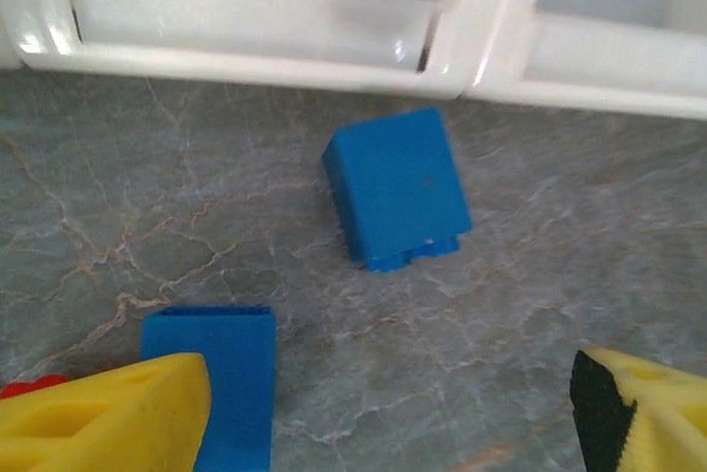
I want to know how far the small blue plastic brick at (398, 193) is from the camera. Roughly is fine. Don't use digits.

fourteen centimetres

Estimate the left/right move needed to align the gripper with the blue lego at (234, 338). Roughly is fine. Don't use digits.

four centimetres left

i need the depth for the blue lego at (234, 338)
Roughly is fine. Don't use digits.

twelve centimetres

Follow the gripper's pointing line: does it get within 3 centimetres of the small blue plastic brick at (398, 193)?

yes

